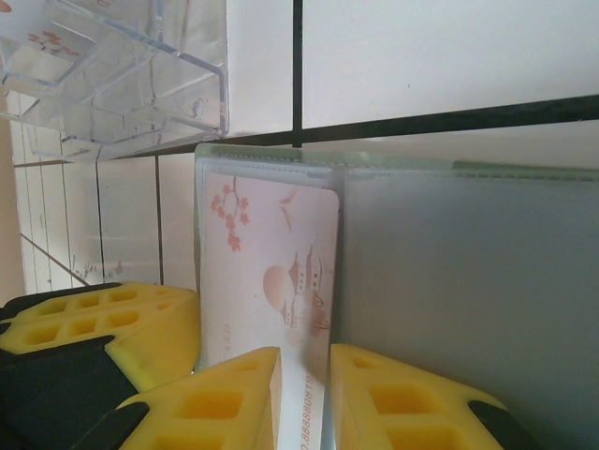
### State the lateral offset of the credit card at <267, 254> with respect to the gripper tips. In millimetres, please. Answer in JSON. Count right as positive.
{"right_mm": -12}

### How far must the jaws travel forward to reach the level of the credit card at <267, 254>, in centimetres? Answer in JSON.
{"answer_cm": 3.0}

